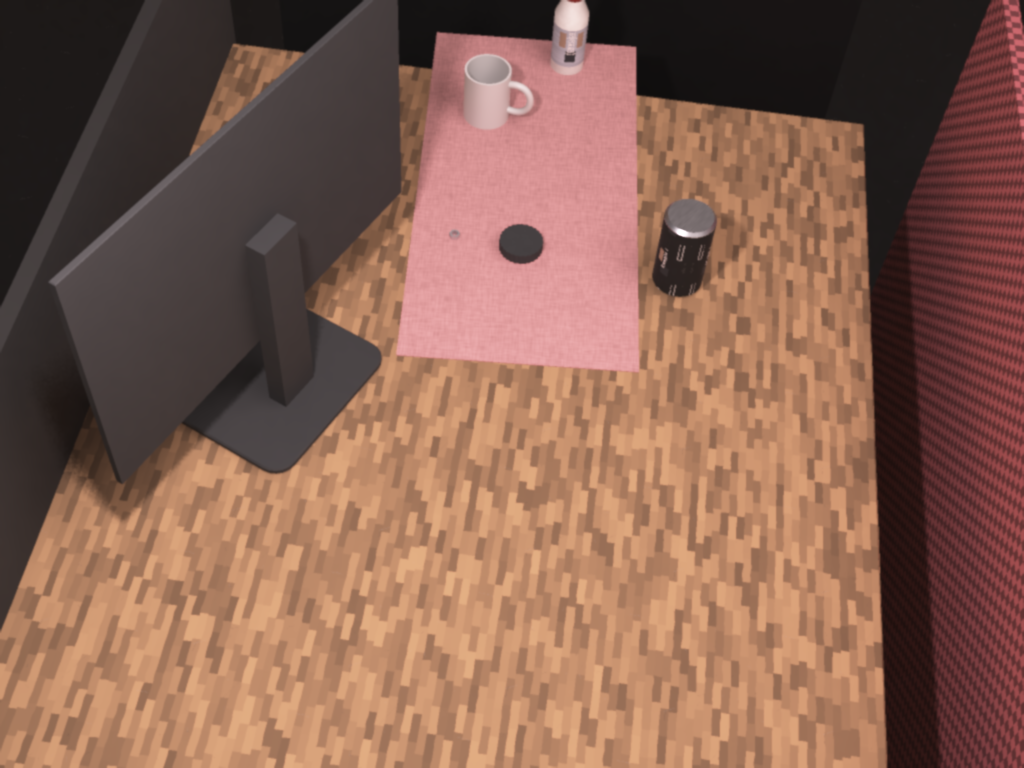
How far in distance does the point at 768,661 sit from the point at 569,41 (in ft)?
3.143

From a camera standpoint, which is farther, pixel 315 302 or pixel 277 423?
pixel 315 302

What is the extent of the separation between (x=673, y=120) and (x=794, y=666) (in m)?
0.855

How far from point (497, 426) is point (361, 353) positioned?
0.639ft

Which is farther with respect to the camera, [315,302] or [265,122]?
[315,302]

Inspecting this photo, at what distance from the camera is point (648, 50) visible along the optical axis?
2.303m

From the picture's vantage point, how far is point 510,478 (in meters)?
1.571

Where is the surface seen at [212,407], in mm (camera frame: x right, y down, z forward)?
(-356, 28, 1597)

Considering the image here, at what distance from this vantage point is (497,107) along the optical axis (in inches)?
74.39

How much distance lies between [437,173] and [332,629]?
2.296ft

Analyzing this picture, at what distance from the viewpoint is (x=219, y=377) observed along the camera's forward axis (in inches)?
58.25

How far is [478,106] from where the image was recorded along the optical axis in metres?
1.886

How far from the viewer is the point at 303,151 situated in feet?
4.635

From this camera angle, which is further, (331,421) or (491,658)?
(331,421)

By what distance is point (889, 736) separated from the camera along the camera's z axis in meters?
1.793

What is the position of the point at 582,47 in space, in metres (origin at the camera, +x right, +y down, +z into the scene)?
(0.103, -0.493, 1.966)

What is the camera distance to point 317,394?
5.302ft
